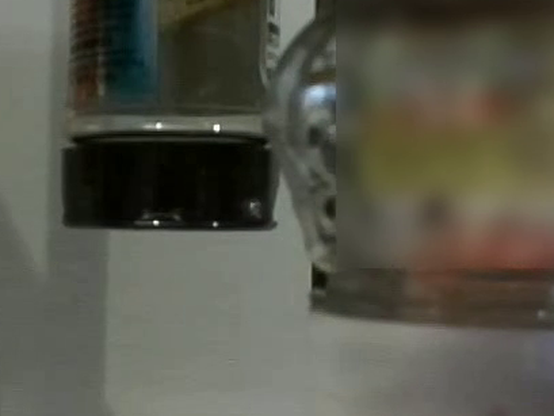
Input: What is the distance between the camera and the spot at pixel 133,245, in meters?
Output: Roughly 0.515 m.
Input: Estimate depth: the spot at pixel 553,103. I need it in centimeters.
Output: About 14.9 cm.
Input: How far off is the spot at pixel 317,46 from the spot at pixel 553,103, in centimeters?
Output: Roughly 3.8 cm in a straight line.
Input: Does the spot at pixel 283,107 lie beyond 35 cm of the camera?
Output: no
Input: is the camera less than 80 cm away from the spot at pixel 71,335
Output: yes
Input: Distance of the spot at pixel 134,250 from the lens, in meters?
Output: About 0.516 m from the camera.
